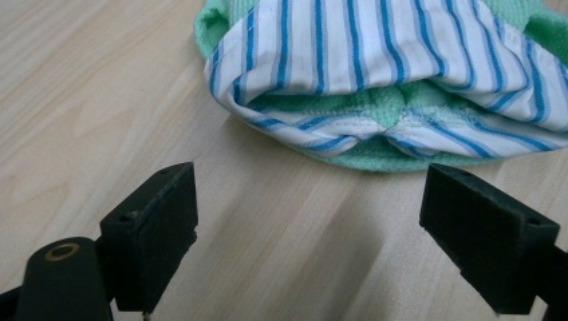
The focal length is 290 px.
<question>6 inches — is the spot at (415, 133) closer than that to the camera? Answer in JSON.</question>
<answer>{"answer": true}</answer>
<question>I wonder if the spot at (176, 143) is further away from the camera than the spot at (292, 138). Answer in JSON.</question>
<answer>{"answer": true}</answer>
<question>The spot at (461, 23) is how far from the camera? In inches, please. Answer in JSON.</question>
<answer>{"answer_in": 4.7}</answer>
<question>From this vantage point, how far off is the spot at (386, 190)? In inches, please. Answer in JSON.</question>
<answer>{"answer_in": 5.1}</answer>
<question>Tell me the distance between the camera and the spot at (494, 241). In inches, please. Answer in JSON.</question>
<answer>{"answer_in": 2.6}</answer>
